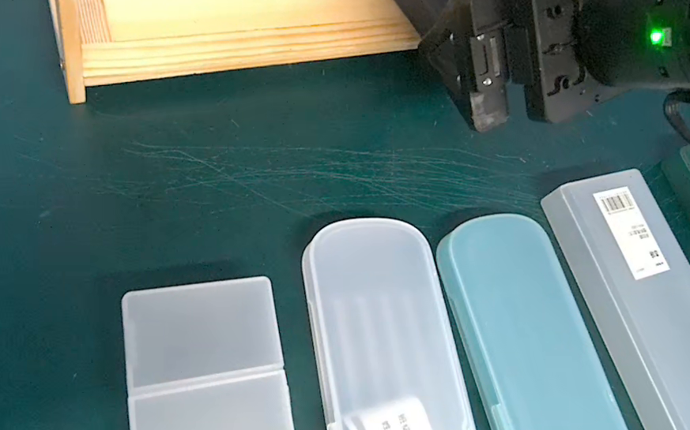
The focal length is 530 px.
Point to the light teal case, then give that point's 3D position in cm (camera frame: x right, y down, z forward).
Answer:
(535, 371), at (10.1, 7.8, 31.2)

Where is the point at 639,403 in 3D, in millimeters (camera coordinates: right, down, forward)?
(169, 102, 345)

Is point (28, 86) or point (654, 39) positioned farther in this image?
point (28, 86)

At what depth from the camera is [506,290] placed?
322 mm

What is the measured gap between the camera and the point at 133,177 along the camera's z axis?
0.269 m

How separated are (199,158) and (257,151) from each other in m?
0.034

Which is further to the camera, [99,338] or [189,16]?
[189,16]

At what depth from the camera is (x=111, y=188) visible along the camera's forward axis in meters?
0.263

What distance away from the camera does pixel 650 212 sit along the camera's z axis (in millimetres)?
373

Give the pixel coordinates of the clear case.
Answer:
[387,386]

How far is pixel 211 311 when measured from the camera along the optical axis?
244 mm

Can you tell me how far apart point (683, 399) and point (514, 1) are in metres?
0.235

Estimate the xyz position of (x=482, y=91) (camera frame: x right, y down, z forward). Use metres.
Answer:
(0.065, -0.057, 0.266)

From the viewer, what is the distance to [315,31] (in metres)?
0.308

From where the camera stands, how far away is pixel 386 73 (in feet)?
1.174

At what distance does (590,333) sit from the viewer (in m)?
0.354

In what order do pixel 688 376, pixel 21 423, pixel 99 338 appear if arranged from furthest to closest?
pixel 688 376
pixel 99 338
pixel 21 423

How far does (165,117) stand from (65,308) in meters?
0.107

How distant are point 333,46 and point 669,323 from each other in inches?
10.04
